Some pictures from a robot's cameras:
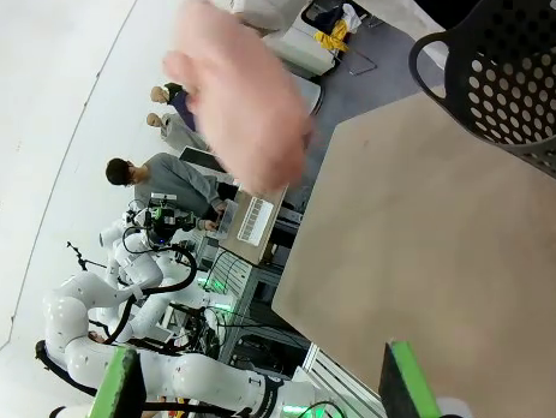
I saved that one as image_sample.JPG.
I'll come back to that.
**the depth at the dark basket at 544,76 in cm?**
around 44cm

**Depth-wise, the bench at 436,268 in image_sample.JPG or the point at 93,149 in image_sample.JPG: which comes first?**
the bench at 436,268 in image_sample.JPG

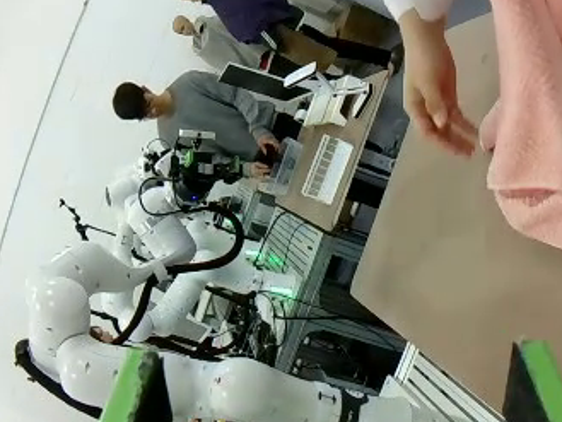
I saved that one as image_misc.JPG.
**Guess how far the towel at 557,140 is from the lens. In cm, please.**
around 60cm

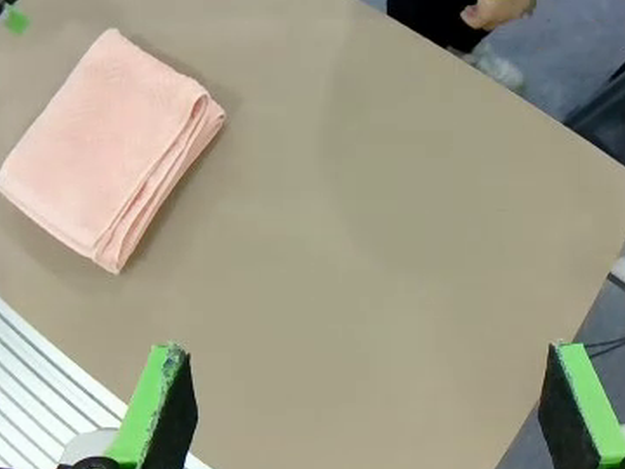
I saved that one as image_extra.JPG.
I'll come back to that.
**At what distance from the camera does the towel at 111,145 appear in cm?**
around 72cm

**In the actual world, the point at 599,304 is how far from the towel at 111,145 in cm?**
around 140cm

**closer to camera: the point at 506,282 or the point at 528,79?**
the point at 506,282

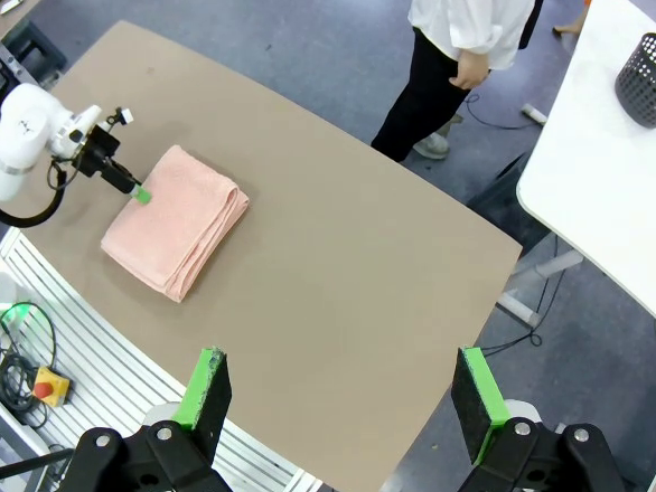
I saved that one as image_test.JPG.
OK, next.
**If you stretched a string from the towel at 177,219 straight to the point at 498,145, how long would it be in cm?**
around 170cm

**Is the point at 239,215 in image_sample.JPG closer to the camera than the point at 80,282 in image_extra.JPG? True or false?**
false

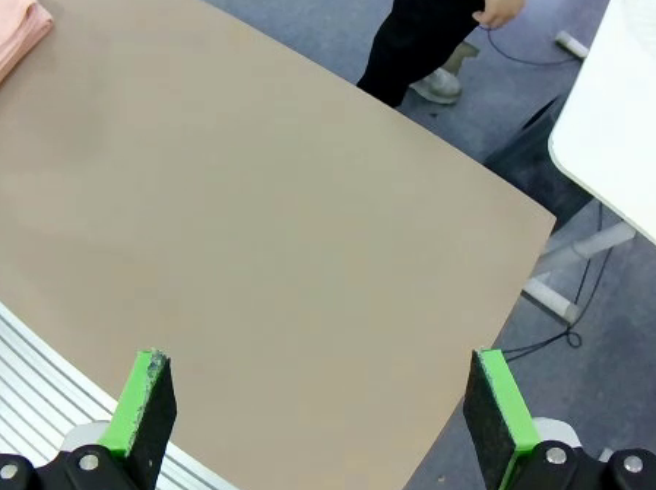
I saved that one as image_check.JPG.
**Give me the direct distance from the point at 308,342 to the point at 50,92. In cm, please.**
around 59cm

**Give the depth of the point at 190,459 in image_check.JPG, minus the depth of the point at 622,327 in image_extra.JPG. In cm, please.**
-79cm

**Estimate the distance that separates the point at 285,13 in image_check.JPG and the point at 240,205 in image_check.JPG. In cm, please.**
around 134cm

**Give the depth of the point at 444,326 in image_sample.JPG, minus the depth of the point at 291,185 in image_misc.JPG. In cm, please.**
-204cm

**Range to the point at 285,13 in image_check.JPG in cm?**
around 183cm

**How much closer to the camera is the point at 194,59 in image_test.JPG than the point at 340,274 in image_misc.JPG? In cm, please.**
153cm

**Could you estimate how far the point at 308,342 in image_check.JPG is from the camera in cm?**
around 72cm

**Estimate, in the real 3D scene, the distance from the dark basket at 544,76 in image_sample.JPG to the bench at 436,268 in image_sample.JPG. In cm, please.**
around 34cm

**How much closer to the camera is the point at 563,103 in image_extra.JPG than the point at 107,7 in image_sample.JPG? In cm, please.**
199cm

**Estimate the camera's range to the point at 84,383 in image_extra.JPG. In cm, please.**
around 86cm

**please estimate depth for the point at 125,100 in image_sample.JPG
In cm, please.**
around 389cm

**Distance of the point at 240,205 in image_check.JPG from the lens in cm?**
around 76cm

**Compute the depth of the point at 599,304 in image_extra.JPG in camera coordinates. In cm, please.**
around 161cm

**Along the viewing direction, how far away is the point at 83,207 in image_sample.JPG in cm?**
around 381cm

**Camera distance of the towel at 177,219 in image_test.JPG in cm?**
around 71cm

